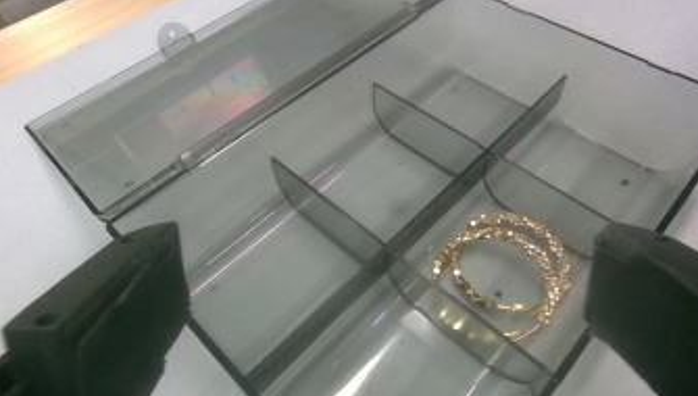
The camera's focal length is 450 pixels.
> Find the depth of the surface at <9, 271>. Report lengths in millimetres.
About 177 millimetres.
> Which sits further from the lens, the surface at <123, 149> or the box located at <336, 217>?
The surface at <123, 149>.
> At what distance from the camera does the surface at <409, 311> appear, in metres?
About 0.162 metres.
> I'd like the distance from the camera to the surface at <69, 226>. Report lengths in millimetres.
About 190 millimetres.
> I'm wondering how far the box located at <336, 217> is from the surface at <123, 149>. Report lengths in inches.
About 4.7 inches.
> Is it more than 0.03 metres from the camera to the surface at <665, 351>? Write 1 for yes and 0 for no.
1
